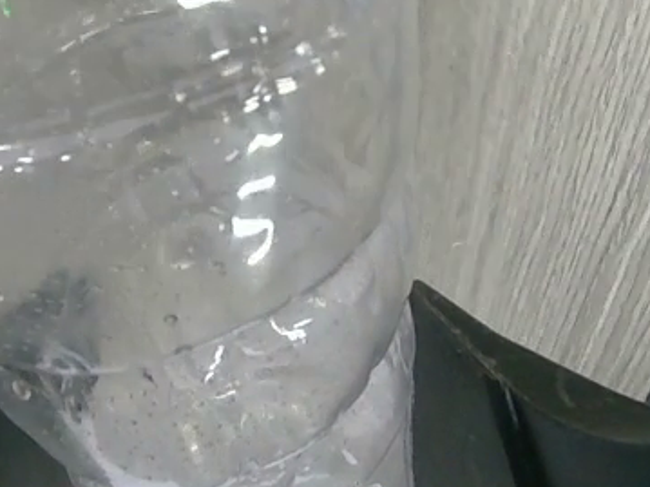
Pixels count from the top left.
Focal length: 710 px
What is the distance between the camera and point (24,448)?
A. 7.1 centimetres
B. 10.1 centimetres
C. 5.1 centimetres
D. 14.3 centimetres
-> B
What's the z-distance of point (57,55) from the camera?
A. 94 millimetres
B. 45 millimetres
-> A
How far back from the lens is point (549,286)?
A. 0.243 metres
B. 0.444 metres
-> A
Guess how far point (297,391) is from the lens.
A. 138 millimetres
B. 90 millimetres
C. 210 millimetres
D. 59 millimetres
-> B
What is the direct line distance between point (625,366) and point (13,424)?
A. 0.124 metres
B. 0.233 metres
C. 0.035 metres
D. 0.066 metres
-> B
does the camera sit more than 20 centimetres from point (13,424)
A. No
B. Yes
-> A
